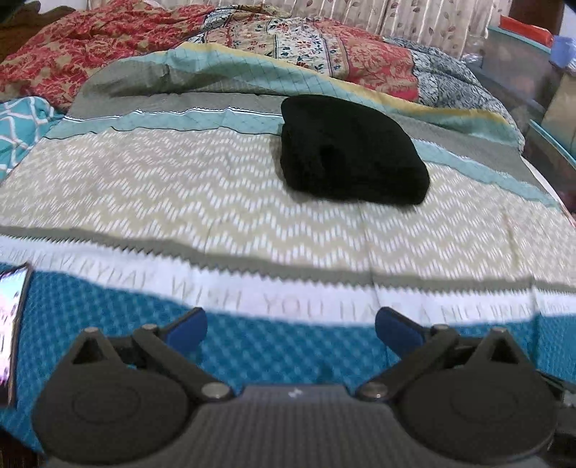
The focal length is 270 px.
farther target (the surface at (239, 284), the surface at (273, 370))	The surface at (239, 284)
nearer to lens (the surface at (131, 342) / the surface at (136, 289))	The surface at (131, 342)
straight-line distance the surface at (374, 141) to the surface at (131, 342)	14.2 in
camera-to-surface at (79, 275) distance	8.3 in
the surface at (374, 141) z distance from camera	13.4 in
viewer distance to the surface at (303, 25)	25.9 in
